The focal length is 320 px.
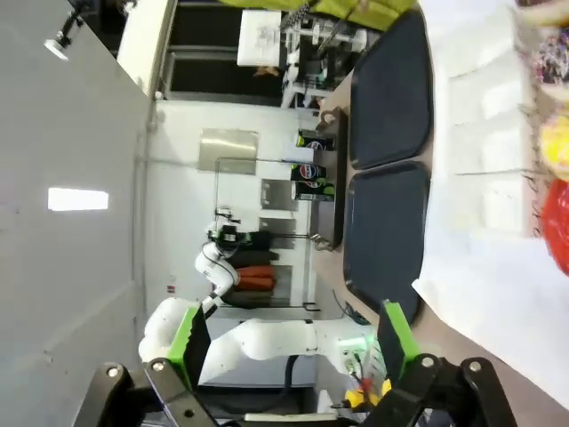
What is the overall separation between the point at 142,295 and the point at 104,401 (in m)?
4.35

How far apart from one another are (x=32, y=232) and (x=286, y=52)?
2430mm

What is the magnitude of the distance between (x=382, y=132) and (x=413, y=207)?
0.19m

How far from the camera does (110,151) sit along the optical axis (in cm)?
287.6

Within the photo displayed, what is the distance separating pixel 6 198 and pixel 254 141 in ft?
10.21

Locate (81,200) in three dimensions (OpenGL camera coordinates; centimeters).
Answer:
(-178.8, 16.9, -242.9)

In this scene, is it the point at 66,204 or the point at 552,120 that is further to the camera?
the point at 66,204

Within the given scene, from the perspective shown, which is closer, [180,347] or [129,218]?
[180,347]

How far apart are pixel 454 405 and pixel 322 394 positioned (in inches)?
48.59

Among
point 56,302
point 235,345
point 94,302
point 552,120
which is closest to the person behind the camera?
point 552,120

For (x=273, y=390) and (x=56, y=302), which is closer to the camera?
(x=56, y=302)

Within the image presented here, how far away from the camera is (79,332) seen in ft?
7.64

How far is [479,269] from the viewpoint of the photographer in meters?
0.29

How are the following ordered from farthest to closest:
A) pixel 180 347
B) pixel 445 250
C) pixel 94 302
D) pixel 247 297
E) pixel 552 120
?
1. pixel 247 297
2. pixel 94 302
3. pixel 445 250
4. pixel 552 120
5. pixel 180 347

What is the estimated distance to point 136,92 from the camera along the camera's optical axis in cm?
327.3

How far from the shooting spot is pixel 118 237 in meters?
3.21

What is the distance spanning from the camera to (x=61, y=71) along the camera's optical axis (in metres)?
1.85

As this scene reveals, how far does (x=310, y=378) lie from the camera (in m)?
4.53

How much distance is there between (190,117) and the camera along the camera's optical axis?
400.0 cm

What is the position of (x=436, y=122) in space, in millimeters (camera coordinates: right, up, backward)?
(183, 117, -346)

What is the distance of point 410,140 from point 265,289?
12.188 feet

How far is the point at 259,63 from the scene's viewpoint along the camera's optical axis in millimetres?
2470

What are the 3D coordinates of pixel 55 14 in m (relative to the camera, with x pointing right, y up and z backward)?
(-1.675, 1.496, -1.550)
